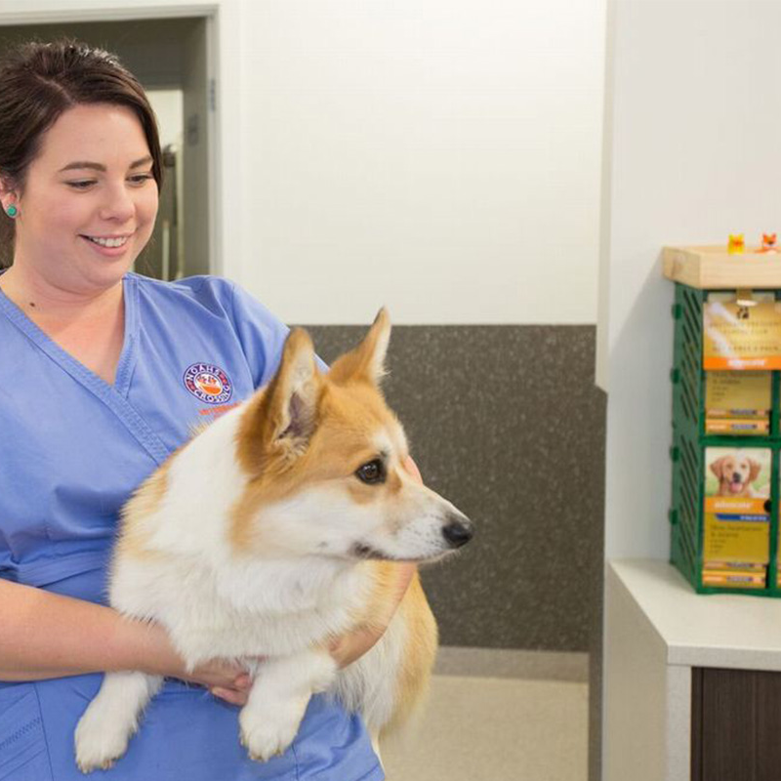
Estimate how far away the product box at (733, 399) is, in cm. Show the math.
Edge pixels: (703, 403), (771, 403)
True size ≈ 11.5 cm
Size in pixels = 771 − 703 = 68 px
Focal length ≈ 1150 px
Distance from the camera = focal length × true size ÷ size in pixels = 1150 × 11.5 ÷ 68 = 194.5 cm
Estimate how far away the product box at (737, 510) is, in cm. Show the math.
Edge pixels: (738, 447), (734, 588)
True size ≈ 23.8 cm
Size in pixels = √((738 − 734)² + (588 − 447)²) = 141 px
Distance from the camera = focal length × true size ÷ size in pixels = 1150 × 23.8 ÷ 141 = 194.1 cm
